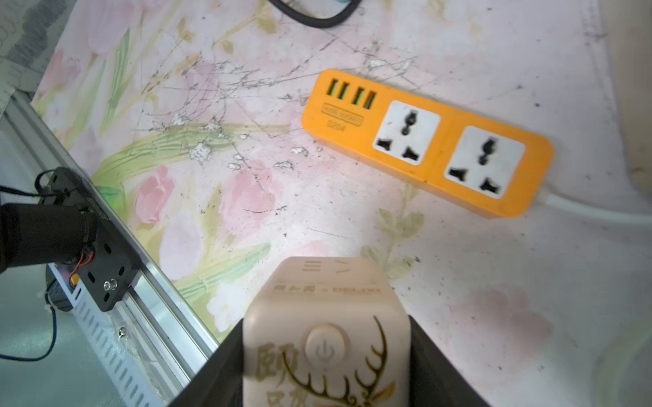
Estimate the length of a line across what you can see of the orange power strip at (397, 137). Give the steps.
Actual size ≈ 15.8 cm
Edges: (305, 108), (539, 184)
Size in pixels = √((539 - 305)² + (184 - 108)²) = 246 px
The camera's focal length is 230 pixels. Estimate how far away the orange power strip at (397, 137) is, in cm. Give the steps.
Depth = focal length · actual size / size in pixels = 230 · 15.8 / 246 = 14.8 cm
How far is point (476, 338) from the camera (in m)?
0.160
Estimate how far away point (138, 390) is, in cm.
24.2
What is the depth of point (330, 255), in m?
0.197
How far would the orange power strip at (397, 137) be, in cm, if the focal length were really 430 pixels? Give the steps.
Depth = focal length · actual size / size in pixels = 430 · 15.8 / 246 = 27.6 cm
